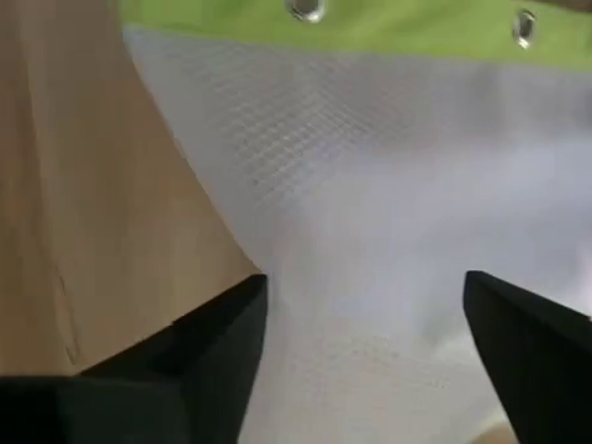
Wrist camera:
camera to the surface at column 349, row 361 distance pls 0.224 meters
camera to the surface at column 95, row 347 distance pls 0.179 meters
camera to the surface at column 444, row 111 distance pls 0.199 meters
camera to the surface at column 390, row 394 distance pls 0.239 meters
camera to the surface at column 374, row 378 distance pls 0.233 meters
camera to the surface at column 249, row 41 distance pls 0.164 meters
